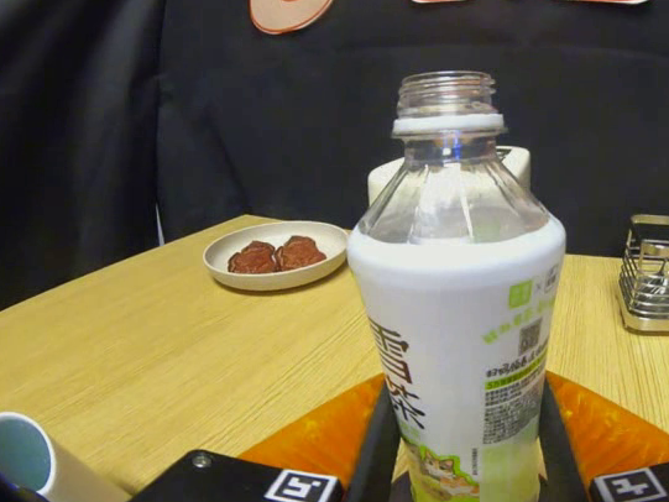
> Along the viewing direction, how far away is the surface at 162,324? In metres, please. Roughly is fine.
0.34 m
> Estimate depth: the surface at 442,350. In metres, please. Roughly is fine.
0.09 m
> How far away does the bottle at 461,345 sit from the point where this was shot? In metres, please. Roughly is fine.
0.09 m
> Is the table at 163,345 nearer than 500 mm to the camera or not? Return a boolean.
True
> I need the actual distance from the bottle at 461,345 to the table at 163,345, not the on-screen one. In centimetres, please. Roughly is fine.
29 cm
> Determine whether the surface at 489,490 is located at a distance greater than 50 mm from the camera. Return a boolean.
True
